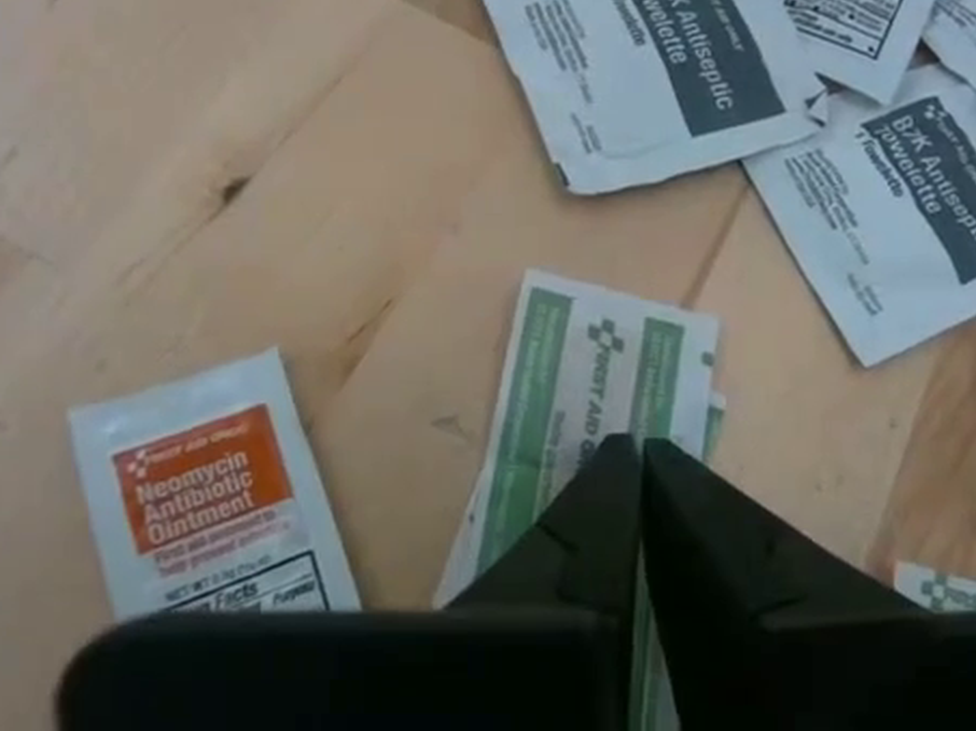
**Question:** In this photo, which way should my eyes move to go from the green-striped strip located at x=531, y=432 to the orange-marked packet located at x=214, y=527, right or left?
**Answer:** left

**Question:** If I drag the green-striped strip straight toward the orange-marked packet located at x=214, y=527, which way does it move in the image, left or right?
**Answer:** left

